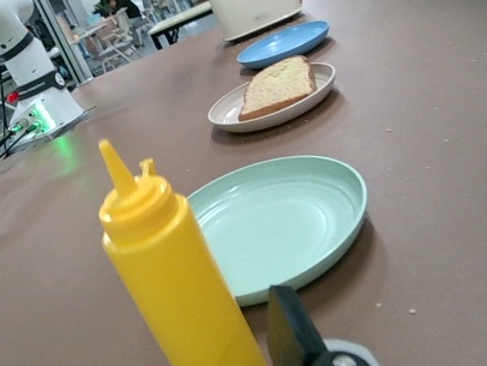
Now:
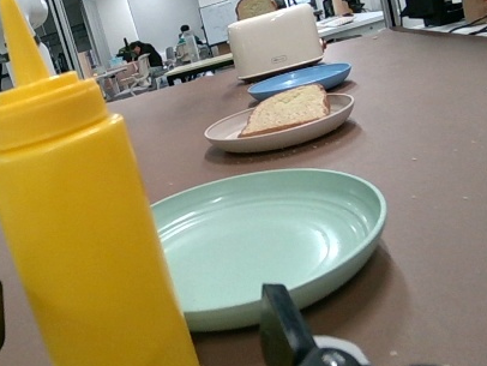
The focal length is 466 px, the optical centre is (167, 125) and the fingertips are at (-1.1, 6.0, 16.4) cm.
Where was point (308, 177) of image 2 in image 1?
[305, 162]
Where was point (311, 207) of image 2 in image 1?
[310, 187]
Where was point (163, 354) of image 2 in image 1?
[236, 342]
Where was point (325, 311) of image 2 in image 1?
[328, 279]
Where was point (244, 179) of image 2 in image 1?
[253, 168]
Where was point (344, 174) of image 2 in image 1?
[334, 160]
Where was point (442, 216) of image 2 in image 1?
[410, 186]
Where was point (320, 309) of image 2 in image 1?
[324, 278]
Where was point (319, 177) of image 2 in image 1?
[314, 162]
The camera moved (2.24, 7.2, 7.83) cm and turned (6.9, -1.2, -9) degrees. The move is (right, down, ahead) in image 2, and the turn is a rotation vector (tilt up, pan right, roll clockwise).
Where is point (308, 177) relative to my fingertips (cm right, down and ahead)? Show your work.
Match in image 1: (305, 162)
Lens distortion: small
Without the rotation = (305, 162) rotated by (-6.9, 1.2, 9) degrees = (306, 242)
Shift in y = 242 − 177 = 65 px
Pixels from centre = 242 − 125 = 117 px
Depth = (focal length × move down − pixels from centre × move ahead) / shift = (466 × 7.2 − 117 × 7.83) / 65 = (3355.2 − 916.11) / 65 = 2439.09 / 65 = 37.5 cm
Right of the camera = (x − centre x) × depth / focal length = (308 − 167) × 37.5 / 466 = 11.3 cm
Down from the camera = (y − centre y) × depth / focal length = (177 − 125) × 37.5 / 466 = 4.2 cm
Offset = (right, down, depth) − fingertips = (11.3, 4.2, 37.5) − (-1.1, 6.0, 16.4) = (12.4, -1.8, 21.1) cm
If I closed now, would that point be between the fingertips? no
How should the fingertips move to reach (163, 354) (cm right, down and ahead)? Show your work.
Match in image 1: (236, 342)
Lens distortion: small
Without the rotation = (236, 342) rotated by (-6.9, 1.2, 9) degrees = (209, 425)
Shift in y = 425 − 354 = 71 px
Pixels from centre = 425 − 125 = 300 px
Depth = (focal length × move down − pixels from centre × move ahead) / shift = (466 × 7.2 − 300 × 7.83) / 71 = (3355.2 − 2349) / 71 = 1006.2 / 71 = 14.2 cm
Right of the camera = (x − centre x) × depth / focal length = (163 − 167) × 14.2 / 466 = -0.1 cm
Down from the camera = (y − centre y) × depth / focal length = (354 − 125) × 14.2 / 466 = 7.0 cm
Offset = (right, down, depth) − fingertips = (-0.1, 7.0, 14.2) − (-1.1, 6.0, 16.4) = (1.0, 1.0, -2.2) cm
If I closed now, would that point be between the fingertips? yes
